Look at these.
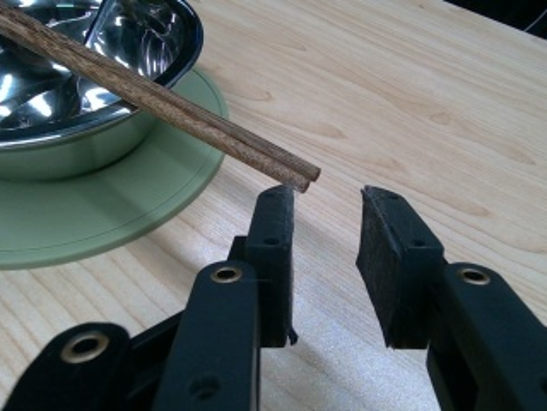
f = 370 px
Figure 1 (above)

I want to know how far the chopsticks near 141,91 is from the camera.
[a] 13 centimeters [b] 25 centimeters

[a] 13 centimeters

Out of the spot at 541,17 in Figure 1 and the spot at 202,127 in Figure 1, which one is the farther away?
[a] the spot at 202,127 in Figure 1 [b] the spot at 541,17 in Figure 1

[b] the spot at 541,17 in Figure 1

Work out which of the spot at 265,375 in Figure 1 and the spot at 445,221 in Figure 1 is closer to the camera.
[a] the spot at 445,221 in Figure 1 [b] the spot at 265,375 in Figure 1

[b] the spot at 265,375 in Figure 1

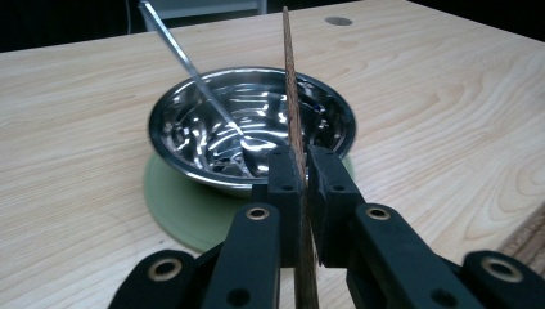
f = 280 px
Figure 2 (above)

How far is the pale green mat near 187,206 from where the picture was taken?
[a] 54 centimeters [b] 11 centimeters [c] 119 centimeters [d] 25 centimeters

[d] 25 centimeters

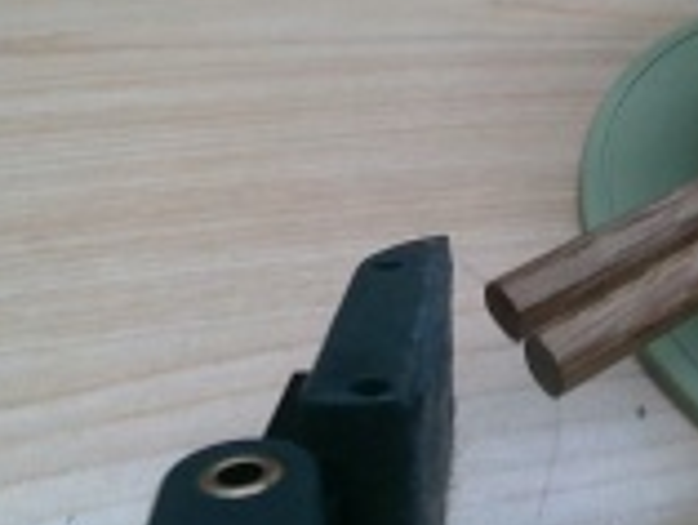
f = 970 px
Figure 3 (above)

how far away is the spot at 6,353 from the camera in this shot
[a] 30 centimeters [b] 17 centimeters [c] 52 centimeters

[b] 17 centimeters

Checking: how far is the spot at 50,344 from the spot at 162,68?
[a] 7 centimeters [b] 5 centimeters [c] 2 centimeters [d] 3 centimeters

[a] 7 centimeters

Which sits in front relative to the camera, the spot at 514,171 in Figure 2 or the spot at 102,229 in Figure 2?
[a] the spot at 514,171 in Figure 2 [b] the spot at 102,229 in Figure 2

[b] the spot at 102,229 in Figure 2

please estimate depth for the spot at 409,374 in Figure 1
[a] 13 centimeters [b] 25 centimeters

[a] 13 centimeters

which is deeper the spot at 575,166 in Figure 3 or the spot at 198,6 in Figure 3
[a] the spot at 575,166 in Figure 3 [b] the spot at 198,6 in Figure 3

[b] the spot at 198,6 in Figure 3

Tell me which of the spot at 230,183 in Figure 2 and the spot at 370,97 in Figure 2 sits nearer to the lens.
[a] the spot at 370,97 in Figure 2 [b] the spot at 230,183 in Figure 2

[b] the spot at 230,183 in Figure 2

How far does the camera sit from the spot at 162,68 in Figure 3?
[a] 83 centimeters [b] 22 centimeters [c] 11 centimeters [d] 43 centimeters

[b] 22 centimeters

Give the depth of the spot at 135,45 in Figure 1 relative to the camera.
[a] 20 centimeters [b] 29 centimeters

[a] 20 centimeters

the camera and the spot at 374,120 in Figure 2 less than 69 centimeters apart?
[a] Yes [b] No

[a] Yes

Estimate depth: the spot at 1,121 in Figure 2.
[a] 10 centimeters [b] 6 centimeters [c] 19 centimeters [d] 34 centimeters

[d] 34 centimeters

